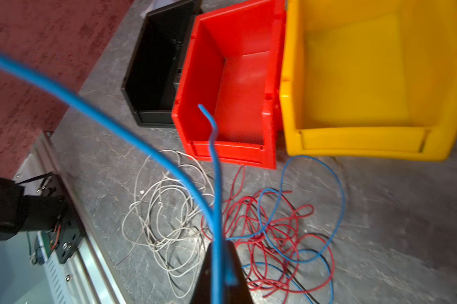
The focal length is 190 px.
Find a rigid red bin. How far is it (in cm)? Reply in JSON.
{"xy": [232, 64], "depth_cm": 31.2}
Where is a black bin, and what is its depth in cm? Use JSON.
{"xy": [150, 82], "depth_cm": 34.4}
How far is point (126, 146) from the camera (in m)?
0.38
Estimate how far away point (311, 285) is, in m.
0.19
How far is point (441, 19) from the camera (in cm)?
14.0
